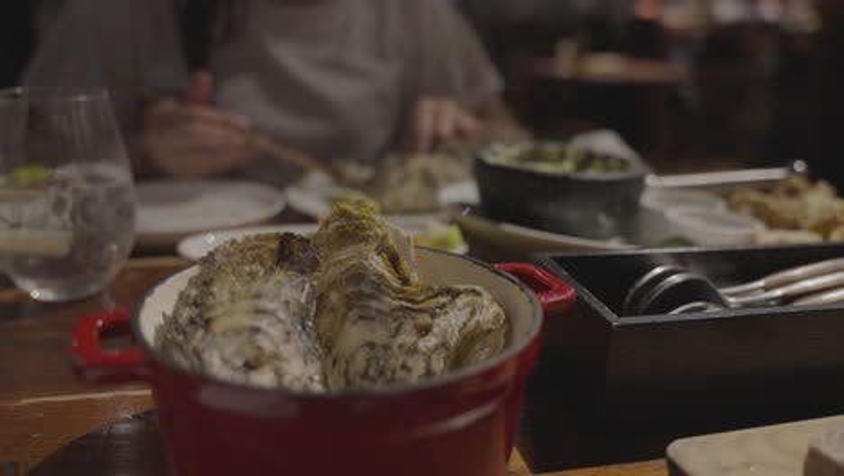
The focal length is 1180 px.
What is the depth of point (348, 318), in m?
0.656
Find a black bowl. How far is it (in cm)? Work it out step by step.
Pixel: (559, 195)
Endpoints: (478, 184), (637, 204)
Size in pixels = √((637 - 478)² + (204 - 184)²) = 160 px
True size ≈ 13.7 cm
Depth = focal length × true size / size in pixels = 1180 × 13.7 / 160 = 101.0 cm
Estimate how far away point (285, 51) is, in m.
1.767
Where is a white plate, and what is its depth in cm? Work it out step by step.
Pixel: (303, 229)
Endpoints: (181, 240), (466, 247)
Size in pixels = √((466 - 181)² + (247 - 240)²) = 285 px
True size ≈ 24.4 cm
Depth = focal length × true size / size in pixels = 1180 × 24.4 / 285 = 101.0 cm
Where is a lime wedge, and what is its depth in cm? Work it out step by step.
Pixel: (440, 238)
Endpoints: (413, 240), (462, 237)
Size in pixels = √((462 - 413)² + (240 - 237)²) = 49 px
True size ≈ 4.2 cm
Depth = focal length × true size / size in pixels = 1180 × 4.2 / 49 = 101.1 cm
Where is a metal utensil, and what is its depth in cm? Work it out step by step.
Pixel: (729, 177)
Endpoints: (646, 183), (807, 172)
Size in pixels = √((807 - 646)² + (183 - 172)²) = 161 px
True size ≈ 17.0 cm
Depth = focal length × true size / size in pixels = 1180 × 17.0 / 161 = 124.6 cm
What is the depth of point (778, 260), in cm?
90.5
